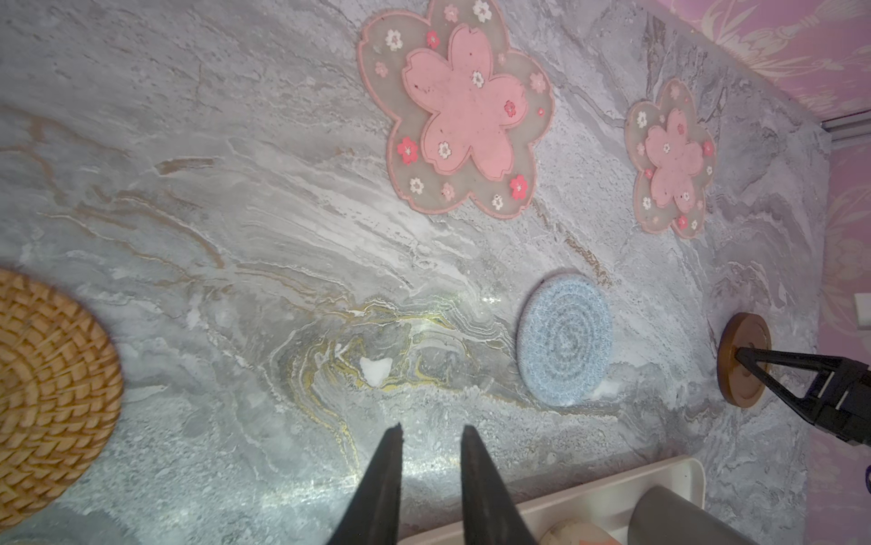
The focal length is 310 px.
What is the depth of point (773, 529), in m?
0.444
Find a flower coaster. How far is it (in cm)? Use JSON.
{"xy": [464, 93], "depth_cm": 21.6}
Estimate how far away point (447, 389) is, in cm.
21.7
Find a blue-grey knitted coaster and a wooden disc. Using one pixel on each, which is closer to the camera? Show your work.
Blue-grey knitted coaster: at (564, 332), depth ≈ 25.4 cm
Wooden disc: at (742, 388), depth ≈ 37.5 cm
Depths: 25.4 < 37.5
Closer to the camera: blue-grey knitted coaster
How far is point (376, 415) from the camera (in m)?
0.196
